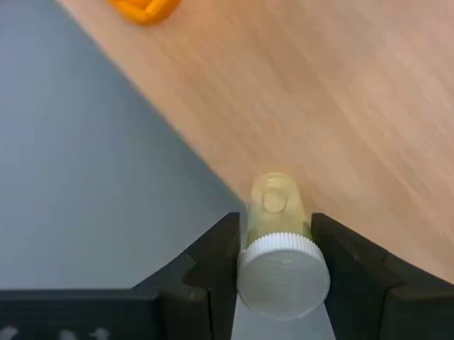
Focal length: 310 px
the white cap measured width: 0.9 inches.
